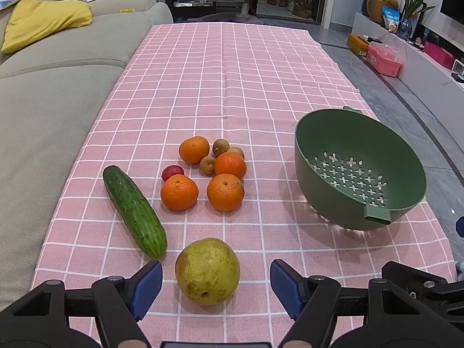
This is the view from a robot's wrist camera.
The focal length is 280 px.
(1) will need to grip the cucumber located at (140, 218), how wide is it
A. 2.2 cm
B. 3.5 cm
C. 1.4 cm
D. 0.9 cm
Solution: B
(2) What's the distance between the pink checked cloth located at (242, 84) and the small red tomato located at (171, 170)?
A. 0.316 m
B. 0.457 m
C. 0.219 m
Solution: A
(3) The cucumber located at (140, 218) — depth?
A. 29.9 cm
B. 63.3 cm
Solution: A
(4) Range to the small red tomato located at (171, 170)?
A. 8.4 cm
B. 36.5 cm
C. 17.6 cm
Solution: B
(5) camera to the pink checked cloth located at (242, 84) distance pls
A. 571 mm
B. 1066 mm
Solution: A
